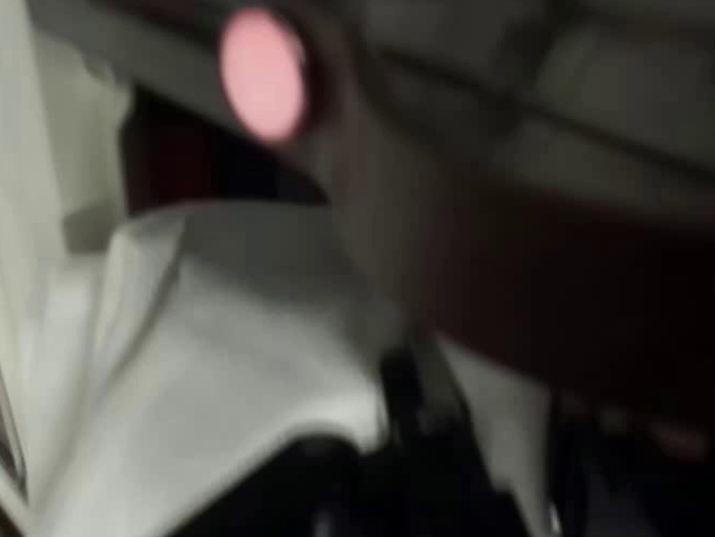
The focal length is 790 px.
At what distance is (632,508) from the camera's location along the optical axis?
4.46 inches

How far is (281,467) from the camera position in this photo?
0.353 ft

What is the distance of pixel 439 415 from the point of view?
12.6cm

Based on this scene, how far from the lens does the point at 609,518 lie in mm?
125

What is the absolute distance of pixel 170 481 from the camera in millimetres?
181

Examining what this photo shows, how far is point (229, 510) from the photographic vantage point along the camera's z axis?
0.322 feet

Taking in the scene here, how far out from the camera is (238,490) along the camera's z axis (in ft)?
0.336

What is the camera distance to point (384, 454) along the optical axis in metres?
0.122
